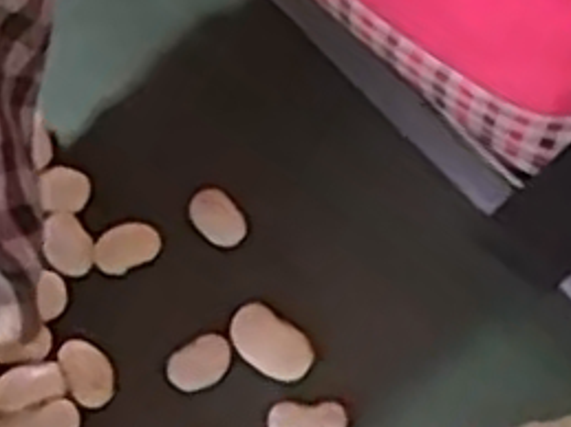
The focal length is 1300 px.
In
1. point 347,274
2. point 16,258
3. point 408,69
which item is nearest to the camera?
point 16,258

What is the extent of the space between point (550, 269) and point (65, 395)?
165 millimetres

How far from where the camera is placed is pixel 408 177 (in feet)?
1.518

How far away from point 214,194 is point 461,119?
0.311 ft

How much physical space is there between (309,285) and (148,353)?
0.059 m

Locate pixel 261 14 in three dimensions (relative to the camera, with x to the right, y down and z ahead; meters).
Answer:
(-0.009, -0.074, 0.486)

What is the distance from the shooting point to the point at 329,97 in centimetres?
47.5

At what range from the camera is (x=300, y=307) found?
450 mm

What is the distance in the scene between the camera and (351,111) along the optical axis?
1.551ft

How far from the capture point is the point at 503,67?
1.238 ft

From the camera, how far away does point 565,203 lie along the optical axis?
39.7 cm

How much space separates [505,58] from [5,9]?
140 millimetres

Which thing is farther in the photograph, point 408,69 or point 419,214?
point 419,214

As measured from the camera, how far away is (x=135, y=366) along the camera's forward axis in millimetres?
443

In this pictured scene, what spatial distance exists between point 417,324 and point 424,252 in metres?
0.026

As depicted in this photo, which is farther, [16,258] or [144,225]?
[144,225]

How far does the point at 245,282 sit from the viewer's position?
0.453m

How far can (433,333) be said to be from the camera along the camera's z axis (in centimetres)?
44.4

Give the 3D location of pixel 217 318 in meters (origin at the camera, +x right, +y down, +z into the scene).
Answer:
(-0.023, 0.036, 0.449)

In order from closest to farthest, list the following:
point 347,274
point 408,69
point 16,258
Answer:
point 16,258 < point 408,69 < point 347,274

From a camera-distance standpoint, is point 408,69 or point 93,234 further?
point 93,234

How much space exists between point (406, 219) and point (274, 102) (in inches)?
2.57

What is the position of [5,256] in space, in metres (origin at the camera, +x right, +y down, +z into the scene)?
(-0.076, 0.012, 0.362)
